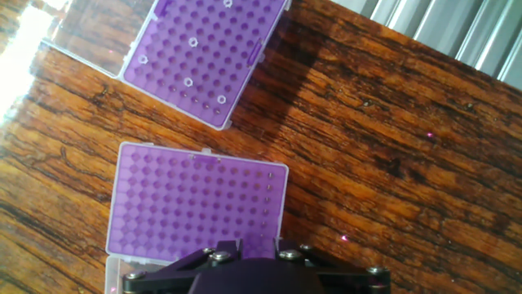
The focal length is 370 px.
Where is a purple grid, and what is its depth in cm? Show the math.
Location: (194, 201)
Edge pixels: (115, 197), (279, 220)
Size in the image = √((279 − 115)² + (220 − 197)²) = 166 px
Actual size ≈ 12.2 cm
Distance from the camera = focal length × actual size / size in the image = 370 × 12.2 / 166 = 27.2 cm
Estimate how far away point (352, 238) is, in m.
0.309
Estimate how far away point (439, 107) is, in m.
0.307
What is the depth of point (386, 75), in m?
0.307
